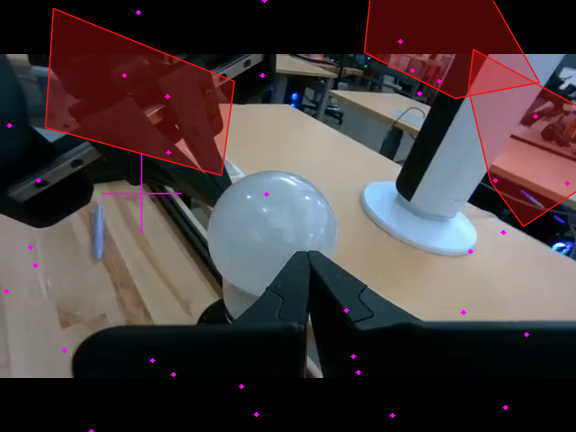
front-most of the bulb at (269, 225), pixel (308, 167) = The bulb at (269, 225).
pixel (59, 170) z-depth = 16.2 cm.
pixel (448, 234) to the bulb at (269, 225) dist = 67.1 cm.
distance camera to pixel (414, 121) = 147.0 cm.
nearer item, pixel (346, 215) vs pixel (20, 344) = Pixel (20, 344).
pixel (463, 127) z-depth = 56.6 cm.
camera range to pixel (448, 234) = 67.9 cm.
